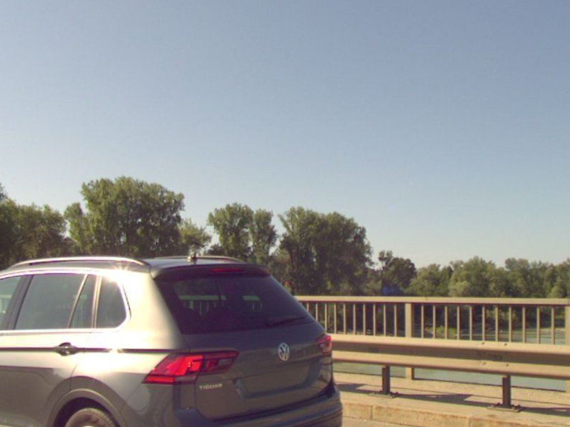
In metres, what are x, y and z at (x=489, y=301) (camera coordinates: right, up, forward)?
(2.33, -0.99, 8.34)

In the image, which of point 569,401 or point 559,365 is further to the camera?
point 569,401

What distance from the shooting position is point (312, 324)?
4.39 meters

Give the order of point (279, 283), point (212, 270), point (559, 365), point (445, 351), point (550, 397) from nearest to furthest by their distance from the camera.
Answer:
1. point (212, 270)
2. point (279, 283)
3. point (559, 365)
4. point (445, 351)
5. point (550, 397)

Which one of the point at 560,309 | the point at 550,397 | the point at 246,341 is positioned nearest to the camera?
the point at 246,341

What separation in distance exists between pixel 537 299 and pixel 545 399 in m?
1.09

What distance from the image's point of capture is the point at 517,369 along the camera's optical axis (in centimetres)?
663

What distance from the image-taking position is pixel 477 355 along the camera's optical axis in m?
6.95

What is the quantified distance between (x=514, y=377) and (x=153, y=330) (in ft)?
14.3

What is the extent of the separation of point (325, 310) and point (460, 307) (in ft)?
14.1

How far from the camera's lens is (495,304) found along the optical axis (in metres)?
8.32

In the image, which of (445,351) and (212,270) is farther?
(445,351)

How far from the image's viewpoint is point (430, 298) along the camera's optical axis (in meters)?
8.74

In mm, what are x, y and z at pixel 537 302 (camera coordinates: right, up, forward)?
(2761, -962, 8039)

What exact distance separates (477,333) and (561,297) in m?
1.07

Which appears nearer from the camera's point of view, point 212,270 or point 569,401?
point 212,270

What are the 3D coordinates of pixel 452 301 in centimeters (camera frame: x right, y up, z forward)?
(197, -102, 859)

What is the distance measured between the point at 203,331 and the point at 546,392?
5.33m

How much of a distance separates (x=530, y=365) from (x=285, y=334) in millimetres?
3451

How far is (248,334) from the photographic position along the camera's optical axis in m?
3.90

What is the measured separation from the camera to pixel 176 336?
3910mm

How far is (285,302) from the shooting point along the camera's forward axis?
441cm

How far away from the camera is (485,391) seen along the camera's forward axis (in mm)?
7802
